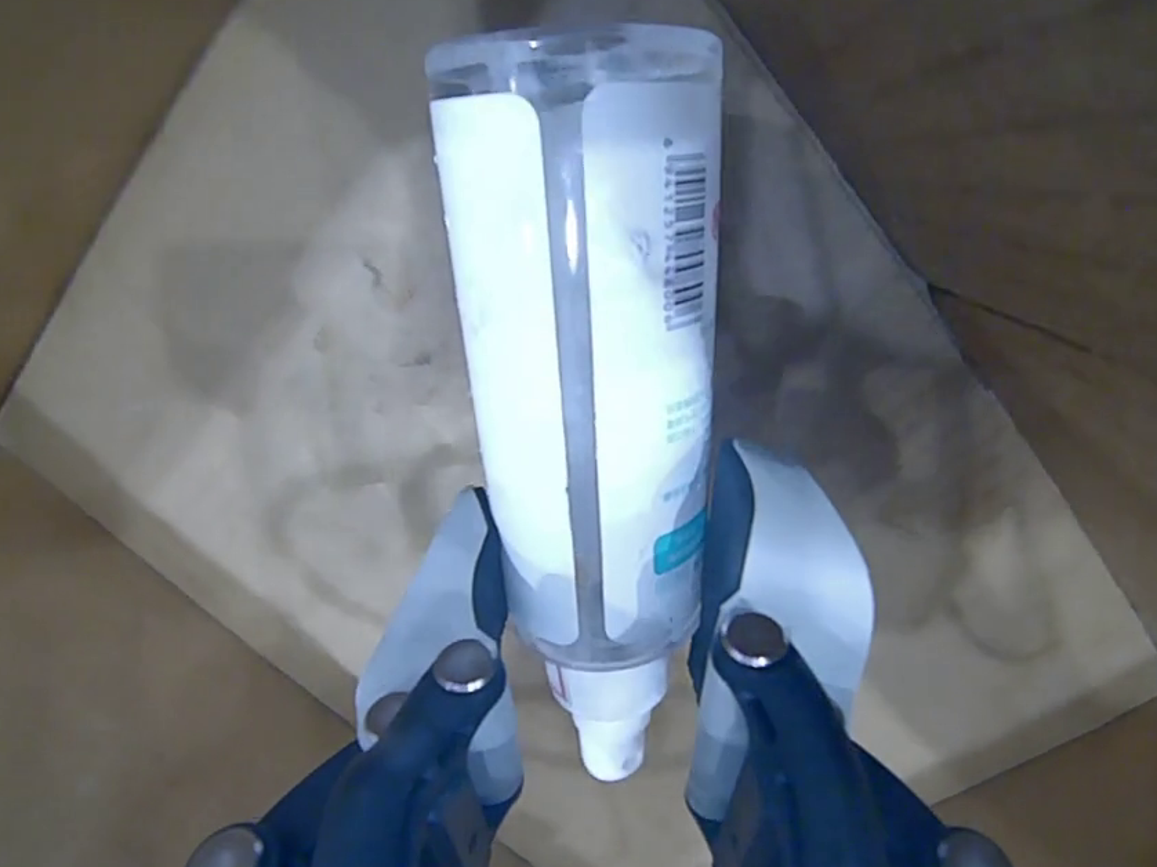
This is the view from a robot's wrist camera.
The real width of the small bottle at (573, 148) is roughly 0.035m.
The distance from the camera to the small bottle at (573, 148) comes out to 0.076m.
